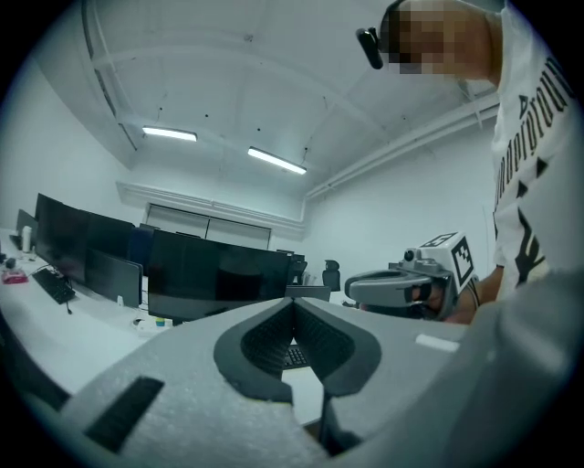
Prompt: Need to know if point [304, 307] is further from the camera than point [307, 139].
A. Yes B. No
Response: B.

Prompt: depth check: point [257, 137] beyond point [196, 303]?
A. No B. Yes
Response: B.

Prompt: what depth is point [230, 123] at
A. 14 ft B. 26 ft C. 49 ft D. 7 ft
Response: D.

Prompt: Along the viewing direction, how far away is point [265, 215]?
A. 12 ft B. 24 ft C. 17 ft
Response: A.

Prompt: From this vantage point, how far off is point [243, 275] (feet)? No need to be exact.
Response: 2 ft.

Prompt: How far is point [257, 137] located from point [243, 275]?
A. 10 ft B. 20 ft
Response: A.

